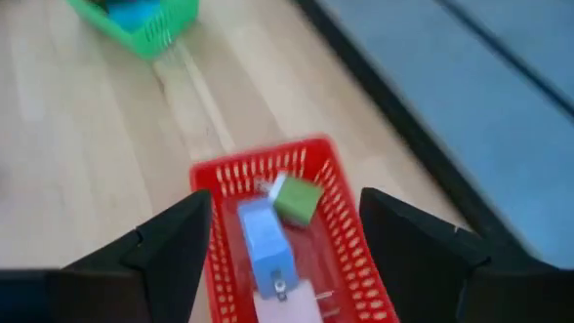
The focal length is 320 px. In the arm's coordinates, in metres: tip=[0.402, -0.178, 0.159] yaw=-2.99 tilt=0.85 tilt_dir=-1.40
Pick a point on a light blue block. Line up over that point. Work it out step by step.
Light blue block: pixel (271, 256)
Where the gripper would land: (281, 256)
Offset right in the picture: about -0.007 m
Offset up in the picture: about 0.000 m
Picture right, in the arm's axes = (cos(yaw), sin(yaw)) = (cos(-2.99), sin(-2.99)) = (-0.989, -0.151)
Picture up, in the arm's axes = (-sin(yaw), cos(yaw)) = (0.151, -0.989)
Move = offset right * picture right + offset up * picture up = -0.007 * (-0.989, -0.151) + 0.000 * (0.151, -0.989) = (0.007, 0.001) m
Target = tip + move = (0.402, -0.178) + (0.007, 0.001) = (0.409, -0.177) m
Distance to move = sqrt(0.007^2 + 0.001^2) = 0.007 m
Lined up to begin with (within 0.02 m)? 0.007 < 0.02, so yes
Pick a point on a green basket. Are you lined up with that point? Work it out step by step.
Green basket: pixel (147, 41)
Where the gripper would land: (281, 256)
Offset right in the picture: about -0.136 m
Offset up in the picture: about 0.227 m
Picture right, in the arm's axes = (cos(yaw), sin(yaw)) = (cos(-2.99), sin(-2.99)) = (-0.989, -0.151)
Picture up, in the arm's axes = (-sin(yaw), cos(yaw)) = (0.151, -0.989)
Move = offset right * picture right + offset up * picture up = -0.136 * (-0.989, -0.151) + 0.227 * (0.151, -0.989) = (0.169, -0.204) m
Target = tip + move = (0.402, -0.178) + (0.169, -0.204) = (0.571, -0.382) m
Distance to move = sqrt(0.169^2 + (-0.204)^2) = 0.265 m
Lined up (within 0.02 m)? 0.265 >= 0.02, so no
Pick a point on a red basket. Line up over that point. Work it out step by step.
Red basket: pixel (332, 253)
Where the gripper would land: (281, 256)
Offset right in the picture: about 0.044 m
Offset up in the picture: about 0.012 m
Picture right, in the arm's axes = (cos(yaw), sin(yaw)) = (cos(-2.99), sin(-2.99)) = (-0.989, -0.151)
Picture up, in the arm's axes = (-sin(yaw), cos(yaw)) = (0.151, -0.989)
Move = offset right * picture right + offset up * picture up = 0.044 * (-0.989, -0.151) + 0.012 * (0.151, -0.989) = (-0.042, -0.019) m
Target = tip + move = (0.402, -0.178) + (-0.042, -0.019) = (0.360, -0.197) m
Distance to move = sqrt((-0.042)^2 + (-0.019)^2) = 0.046 m
Lined up to begin with (within 0.02 m)? 0.046 >= 0.02, so no
